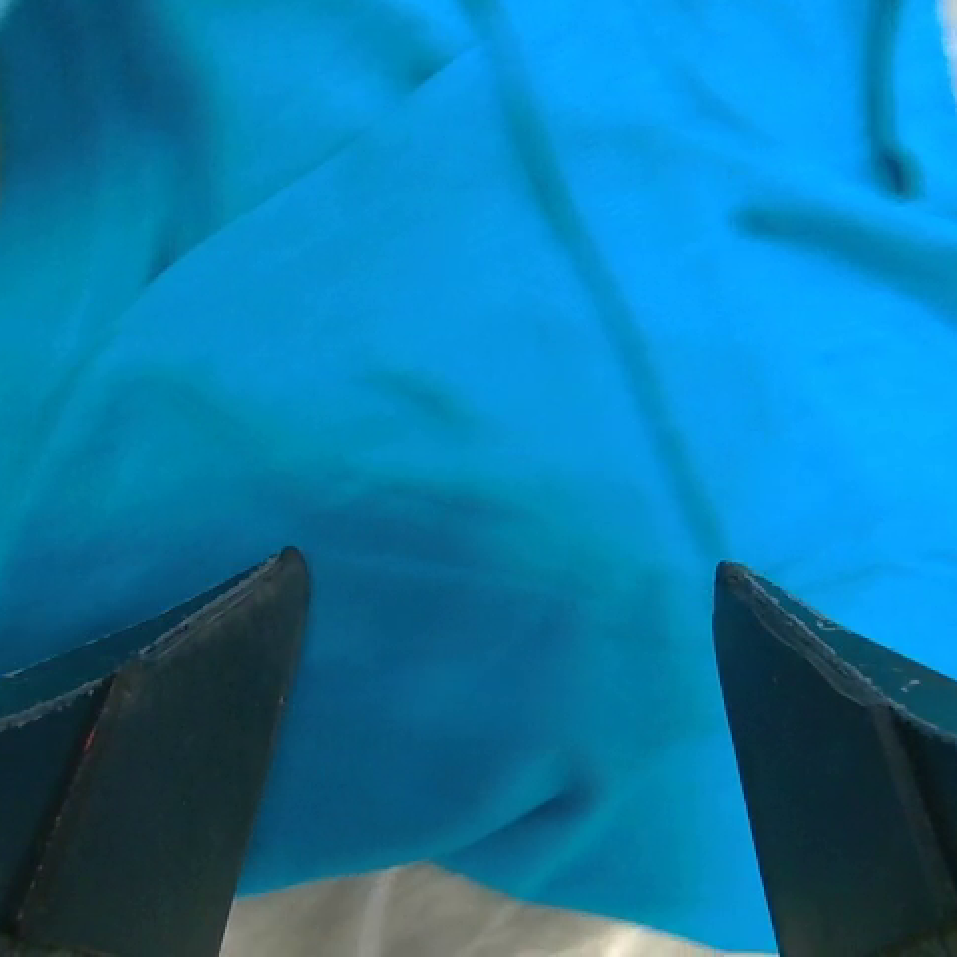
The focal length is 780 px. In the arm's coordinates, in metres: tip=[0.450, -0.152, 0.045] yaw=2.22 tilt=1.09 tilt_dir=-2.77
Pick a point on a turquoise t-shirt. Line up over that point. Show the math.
Turquoise t-shirt: at (529, 310)
Where the gripper would land: (452, 578)
Gap right in the image: about 0.016 m
Gap up in the image: about 0.064 m
Image right, in the arm's axes = (cos(yaw), sin(yaw)) = (cos(2.22), sin(2.22)) = (-0.605, 0.797)
Image up, in the arm's axes = (-sin(yaw), cos(yaw)) = (-0.797, -0.605)
Move = gap right * image right + gap up * image up = 0.016 * (-0.605, 0.797) + 0.064 * (-0.797, -0.605) = (-0.061, -0.026) m
Goal = tip + move = (0.450, -0.152) + (-0.061, -0.026) = (0.389, -0.178) m
Length of the move = sqrt((-0.061)^2 + (-0.026)^2) = 0.066 m
Lined up to begin with (within 0.02 m)? 0.066 >= 0.02, so no
